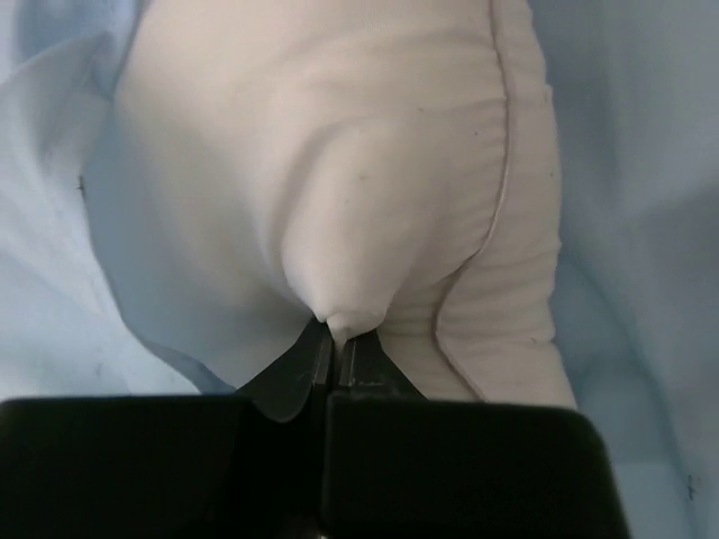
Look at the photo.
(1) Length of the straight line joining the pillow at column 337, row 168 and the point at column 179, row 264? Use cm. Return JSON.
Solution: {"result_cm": 8.6}
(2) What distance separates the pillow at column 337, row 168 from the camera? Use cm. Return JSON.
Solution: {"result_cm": 11.8}
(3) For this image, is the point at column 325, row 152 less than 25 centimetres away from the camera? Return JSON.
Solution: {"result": true}
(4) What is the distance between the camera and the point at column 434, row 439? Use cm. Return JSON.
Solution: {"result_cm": 3.2}
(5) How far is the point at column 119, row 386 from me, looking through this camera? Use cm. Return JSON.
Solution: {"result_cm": 19.7}
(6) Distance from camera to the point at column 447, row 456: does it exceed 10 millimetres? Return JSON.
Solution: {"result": true}
